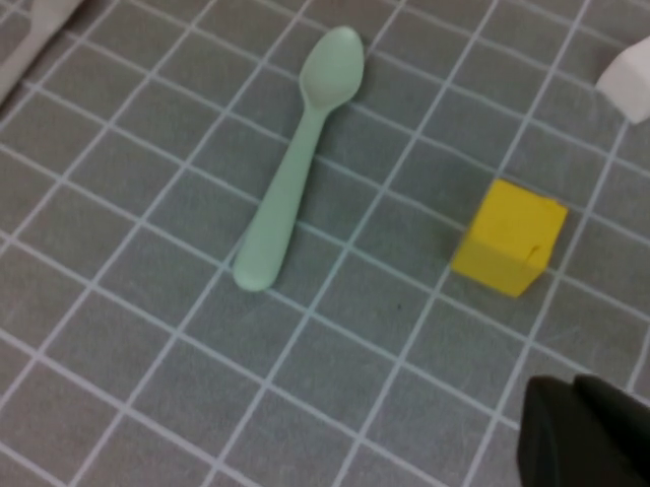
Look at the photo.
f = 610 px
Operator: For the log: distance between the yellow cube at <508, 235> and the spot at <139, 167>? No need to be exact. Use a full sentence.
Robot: The spot at <139, 167> lies at a distance from the yellow cube at <508, 235> of about 19 centimeters.
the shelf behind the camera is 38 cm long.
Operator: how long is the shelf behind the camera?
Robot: 38 cm
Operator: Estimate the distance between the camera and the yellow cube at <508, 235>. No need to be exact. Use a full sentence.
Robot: In camera coordinates, the yellow cube at <508, 235> has a depth of 27 centimeters.
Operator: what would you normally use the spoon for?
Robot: it's normally used for scooping up and eating or stirring food.
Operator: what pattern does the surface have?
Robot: it has a grid of light lines.
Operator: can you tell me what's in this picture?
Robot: a pale green spoon and a yellow cube lie on a grey surface with a light grid, with a pale utensil, a white object and a dark object partly in view at the edges.
